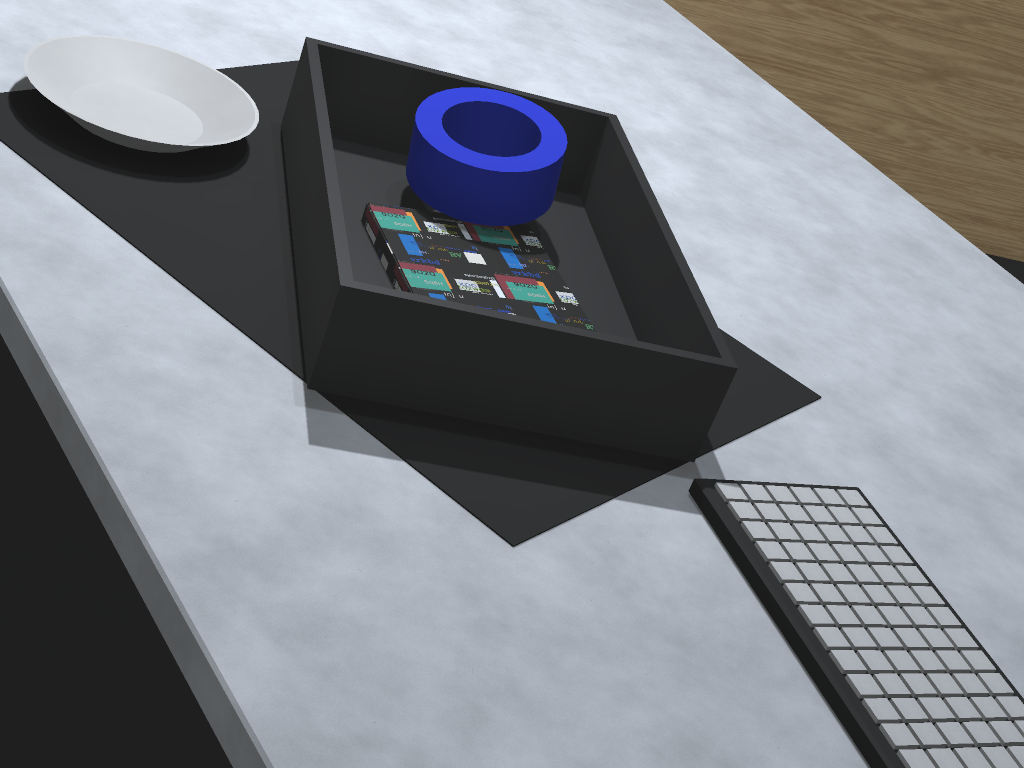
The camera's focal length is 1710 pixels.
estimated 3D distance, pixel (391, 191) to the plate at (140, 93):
0.2 m
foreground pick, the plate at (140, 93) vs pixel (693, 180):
the plate at (140, 93)
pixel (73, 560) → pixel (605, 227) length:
1.2 m
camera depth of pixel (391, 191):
1.3 m
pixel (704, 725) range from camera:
0.9 m
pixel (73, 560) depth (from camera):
2.3 m
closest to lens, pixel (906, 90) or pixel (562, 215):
pixel (562, 215)
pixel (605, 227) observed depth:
1.3 m
